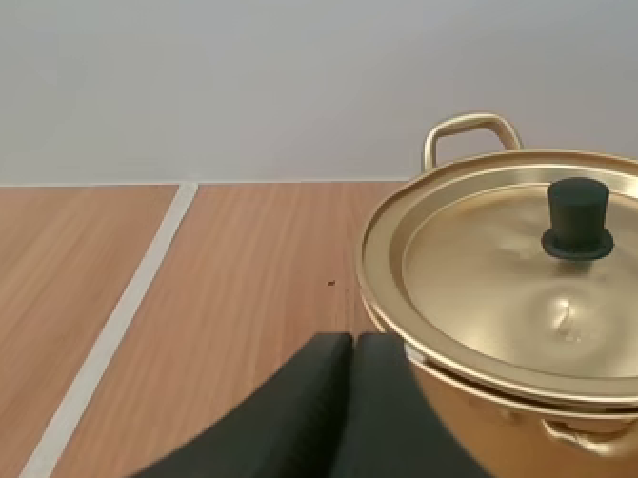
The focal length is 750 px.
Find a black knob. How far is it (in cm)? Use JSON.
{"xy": [578, 218], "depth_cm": 27.9}
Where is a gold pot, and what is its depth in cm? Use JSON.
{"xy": [566, 446], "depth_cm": 23.6}
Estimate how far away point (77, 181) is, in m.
0.502
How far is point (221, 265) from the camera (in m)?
0.419
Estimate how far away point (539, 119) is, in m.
0.488
